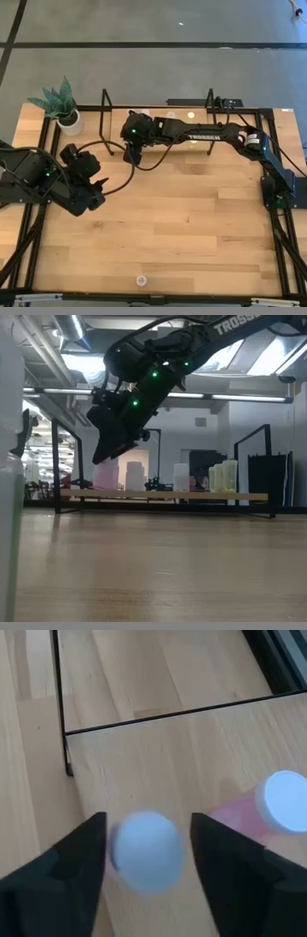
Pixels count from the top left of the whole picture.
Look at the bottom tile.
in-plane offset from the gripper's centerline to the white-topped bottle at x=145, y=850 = left 0.002 metres, down 0.004 metres
